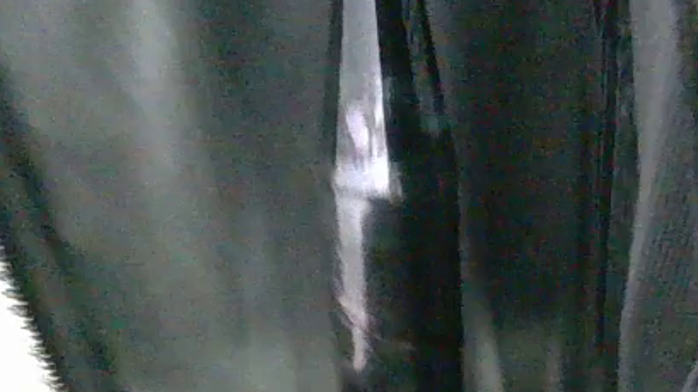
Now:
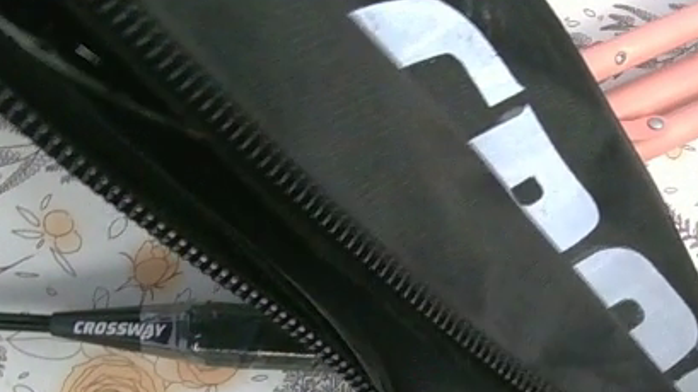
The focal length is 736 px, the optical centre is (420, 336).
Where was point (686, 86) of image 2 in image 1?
out of view
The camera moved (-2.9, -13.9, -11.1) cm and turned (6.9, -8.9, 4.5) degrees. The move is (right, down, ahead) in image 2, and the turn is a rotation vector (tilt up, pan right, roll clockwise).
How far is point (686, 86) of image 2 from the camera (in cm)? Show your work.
Same point in image 1: out of view, so can't triangulate
Depth ~ 29.3 cm
